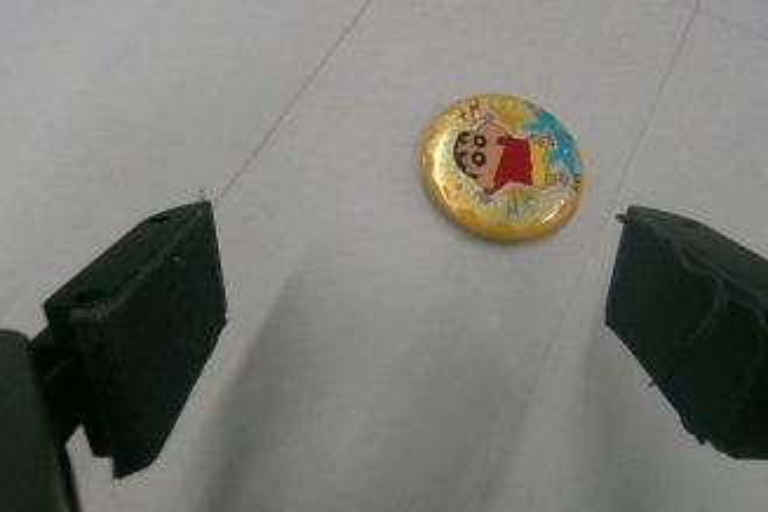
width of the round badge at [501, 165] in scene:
4.2 centimetres
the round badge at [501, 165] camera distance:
13.3 centimetres
